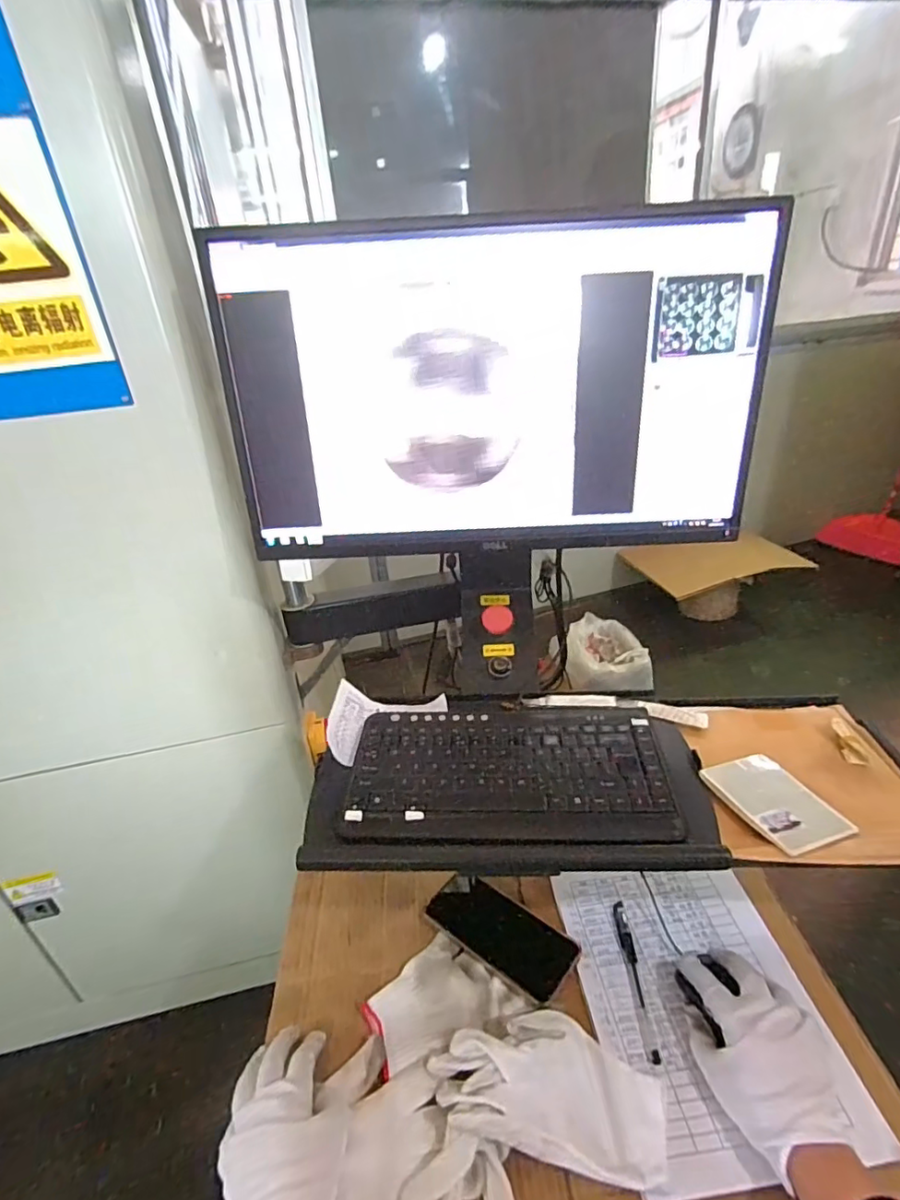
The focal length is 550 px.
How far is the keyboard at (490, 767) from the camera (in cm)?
56.9
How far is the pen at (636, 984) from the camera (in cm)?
56.3
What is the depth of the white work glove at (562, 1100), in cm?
47.9
